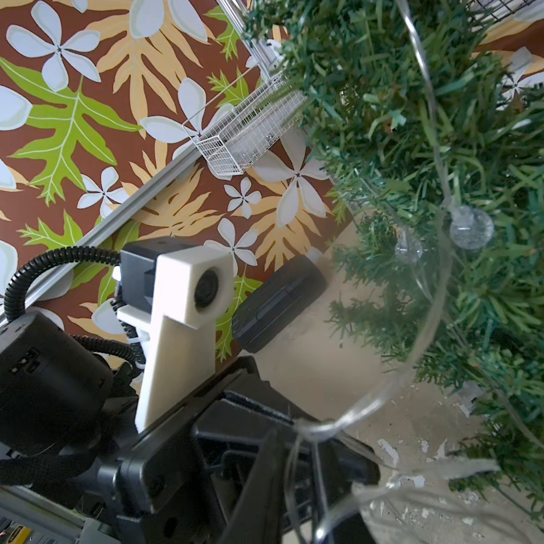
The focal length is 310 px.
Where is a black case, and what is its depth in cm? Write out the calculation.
Position in the image: (293, 288)
Endpoints: (236, 340), (316, 266)
Size in the image = sqrt((316 - 236)**2 + (340 - 266)**2) = 109 px
True size ~ 23.8 cm
Depth = focal length * true size / size in the image = 310 * 23.8 / 109 = 67.7 cm
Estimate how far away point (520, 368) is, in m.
0.133
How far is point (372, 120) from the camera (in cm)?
12.9
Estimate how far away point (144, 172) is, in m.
0.682
